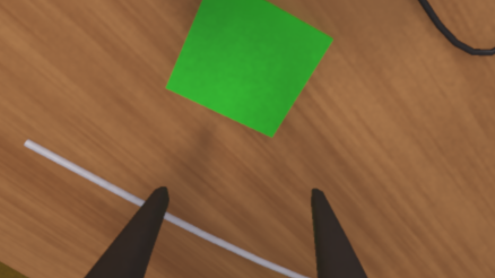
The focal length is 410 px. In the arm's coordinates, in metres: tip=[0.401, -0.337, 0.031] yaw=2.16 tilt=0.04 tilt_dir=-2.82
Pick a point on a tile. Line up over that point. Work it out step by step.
Tile: pixel (246, 57)
Going straight down, the gripper lands at: (256, 54)
Error right in the picture ≈ -0.005 m
Error up in the picture ≈ -0.002 m
Picture right, in the arm's axes = (cos(yaw), sin(yaw)) = (cos(2.16), sin(2.16)) = (-0.556, 0.831)
Picture up, in the arm's axes = (-sin(yaw), cos(yaw)) = (-0.831, -0.556)
Move = error right × picture right + error up × picture up = -0.005 × (-0.556, 0.831) + (-0.002) × (-0.831, -0.556) = (0.004, -0.003) m
New position = tip + move = (0.401, -0.337) + (0.004, -0.003) = (0.405, -0.340) m
Distance to move = √(0.004² + (-0.003)²) = 0.005 m
Lined up before moving (within 0.02 m)? 0.005 < 0.02, so yes
